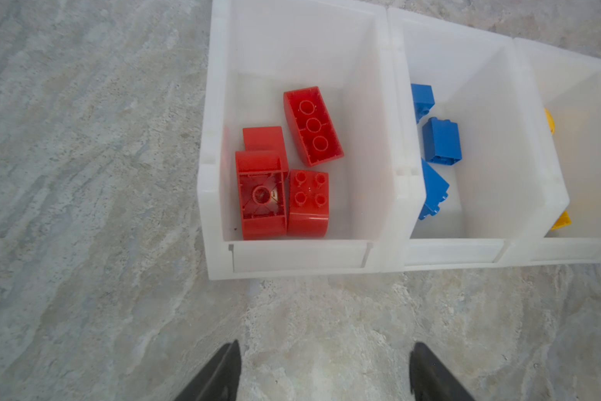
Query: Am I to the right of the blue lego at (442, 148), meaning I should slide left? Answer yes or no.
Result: no
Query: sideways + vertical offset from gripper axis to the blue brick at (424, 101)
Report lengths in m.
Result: right: 0.096 m / up: 0.062 m
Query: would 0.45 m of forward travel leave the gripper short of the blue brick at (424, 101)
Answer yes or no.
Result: no
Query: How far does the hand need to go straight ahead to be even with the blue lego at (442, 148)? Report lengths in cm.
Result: approx. 19.0 cm
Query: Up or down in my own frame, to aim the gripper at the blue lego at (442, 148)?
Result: up
